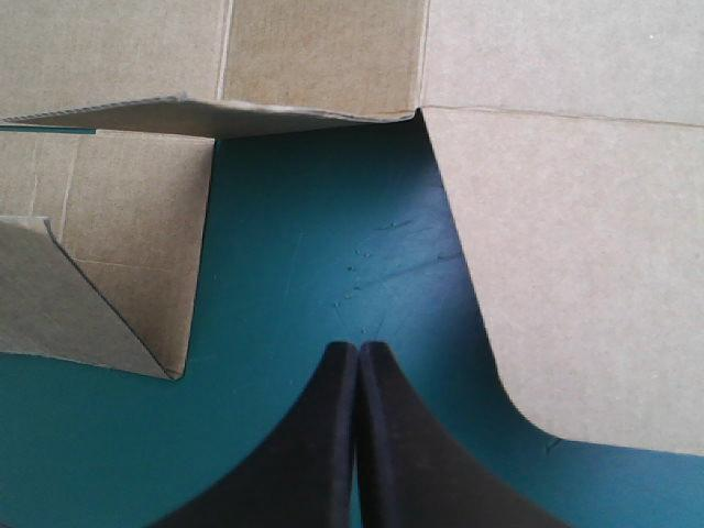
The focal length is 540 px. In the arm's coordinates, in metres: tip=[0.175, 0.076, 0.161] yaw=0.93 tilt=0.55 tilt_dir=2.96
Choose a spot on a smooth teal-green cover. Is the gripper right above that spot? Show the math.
Smooth teal-green cover: pixel (331, 237)
Spot straight below the gripper: (418, 349)
Gap right in the picture ≈ -0.037 m
Gap up in the picture ≈ 0.047 m
Picture right, in the arm's axes = (cos(yaw), sin(yaw)) = (cos(0.93), sin(0.93)) = (0.598, 0.802)
Picture up, in the arm's axes = (-sin(yaw), cos(yaw)) = (-0.802, 0.598)
Move = gap right × picture right + gap up × picture up = -0.037 × (0.598, 0.802) + 0.047 × (-0.802, 0.598) = (-0.060, -0.002) m
Goal = tip + move = (0.175, 0.076) + (-0.060, -0.002) = (0.115, 0.074) m
Length of the move = √((-0.060)² + (-0.002)²) = 0.060 m
Lined up (within 0.02 m)? 0.060 ≥ 0.02, so no
